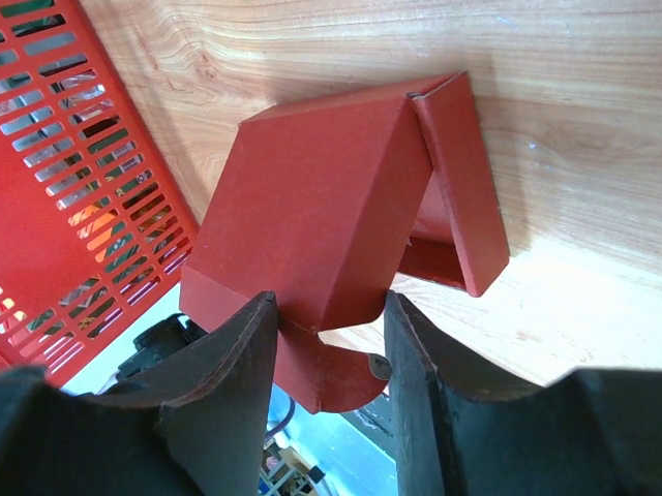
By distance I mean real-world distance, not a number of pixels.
The straight-line distance between the spot at x=530, y=221 and the spot at x=341, y=255 is 0.08m.
The range from the camera to the spot at x=341, y=255 is 0.14m.
Along the camera's viewing axis, the spot at x=640, y=246 is 0.14m out.
In this image, the depth of the spot at x=232, y=458 is roughly 0.09m.
The spot at x=530, y=221 lies at roughly 0.16m from the camera.
Of the spot at x=423, y=360 and the spot at x=454, y=203, the one farther from the camera is the spot at x=454, y=203.
The z-distance from the camera to the spot at x=237, y=208 is 0.20m.
Measured point to point, the spot at x=423, y=360 and the spot at x=237, y=208 are 0.13m apart.
